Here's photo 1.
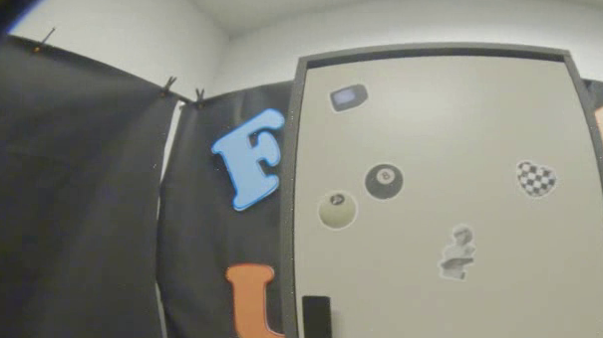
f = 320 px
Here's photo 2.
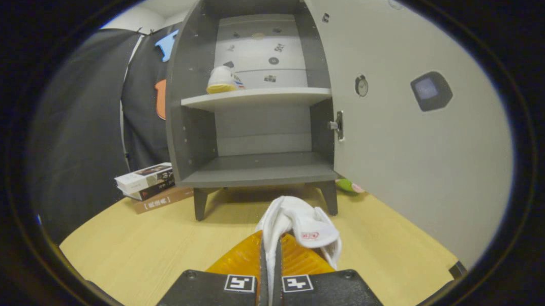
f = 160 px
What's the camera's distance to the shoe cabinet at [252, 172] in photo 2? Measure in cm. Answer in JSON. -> {"estimate_cm": 36.4}
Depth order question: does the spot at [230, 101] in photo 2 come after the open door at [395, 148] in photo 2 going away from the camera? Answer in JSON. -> {"estimate": true}
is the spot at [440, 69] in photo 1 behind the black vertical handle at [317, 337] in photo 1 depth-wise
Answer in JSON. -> {"estimate": true}
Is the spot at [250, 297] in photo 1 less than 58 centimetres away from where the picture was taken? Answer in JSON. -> {"estimate": false}
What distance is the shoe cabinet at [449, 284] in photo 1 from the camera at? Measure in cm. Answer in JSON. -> {"estimate_cm": 28.3}
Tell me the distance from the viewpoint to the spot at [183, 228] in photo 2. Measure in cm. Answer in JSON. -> {"estimate_cm": 31.5}
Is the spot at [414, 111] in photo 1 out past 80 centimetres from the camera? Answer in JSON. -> {"estimate": false}
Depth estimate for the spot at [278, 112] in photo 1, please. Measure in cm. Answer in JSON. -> {"estimate_cm": 117.9}
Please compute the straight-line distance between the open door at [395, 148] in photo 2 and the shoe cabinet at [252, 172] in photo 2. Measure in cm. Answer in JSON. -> {"estimate_cm": 29.0}
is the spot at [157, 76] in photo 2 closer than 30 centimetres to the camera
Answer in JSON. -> {"estimate": false}
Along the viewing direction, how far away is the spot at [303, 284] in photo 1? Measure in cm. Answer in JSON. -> {"estimate_cm": 34.7}
